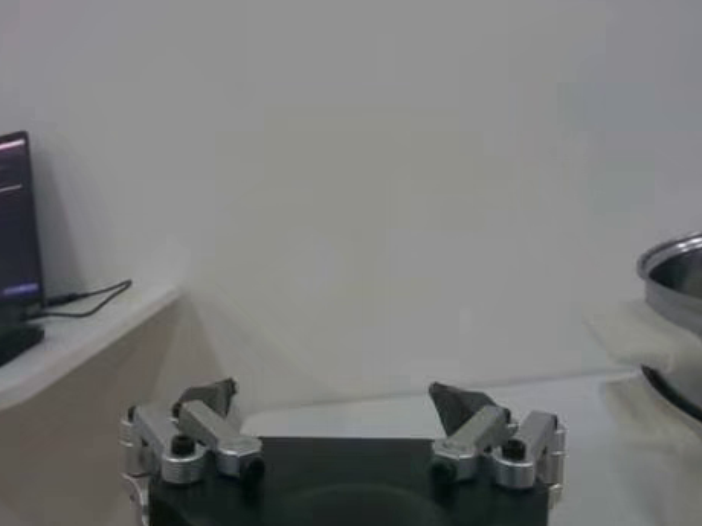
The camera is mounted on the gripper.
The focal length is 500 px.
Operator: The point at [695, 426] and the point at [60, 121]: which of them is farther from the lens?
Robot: point at [60, 121]
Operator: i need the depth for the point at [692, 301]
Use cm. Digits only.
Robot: 29.5
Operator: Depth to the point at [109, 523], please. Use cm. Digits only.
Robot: 78.6
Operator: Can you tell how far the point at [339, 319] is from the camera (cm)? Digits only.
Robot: 69.4
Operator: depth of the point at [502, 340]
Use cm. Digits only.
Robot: 68.1
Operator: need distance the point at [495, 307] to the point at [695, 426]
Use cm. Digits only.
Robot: 36.7
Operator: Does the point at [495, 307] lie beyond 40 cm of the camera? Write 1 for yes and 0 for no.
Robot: 1
